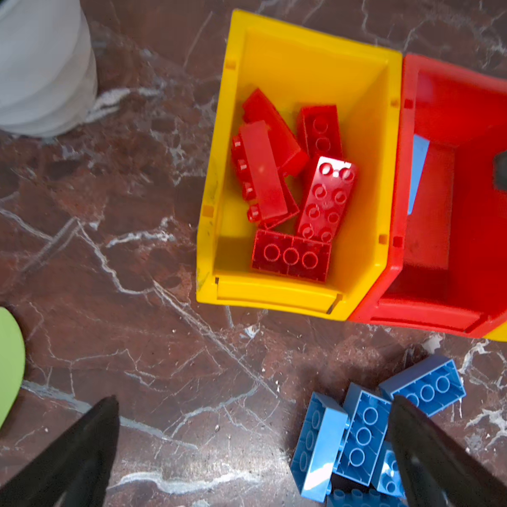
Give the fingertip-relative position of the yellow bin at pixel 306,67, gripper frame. right by 1.7 in / up by 4.2 in / forward by 7.1 in
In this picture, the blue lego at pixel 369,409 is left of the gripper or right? right
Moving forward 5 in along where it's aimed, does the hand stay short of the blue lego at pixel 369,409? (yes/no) no
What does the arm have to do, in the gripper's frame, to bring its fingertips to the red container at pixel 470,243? right by 7.8 in / down by 0.8 in / forward by 6.6 in
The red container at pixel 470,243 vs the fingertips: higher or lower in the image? higher
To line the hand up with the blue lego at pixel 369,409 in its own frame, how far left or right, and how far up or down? right by 3.8 in / down by 4.9 in
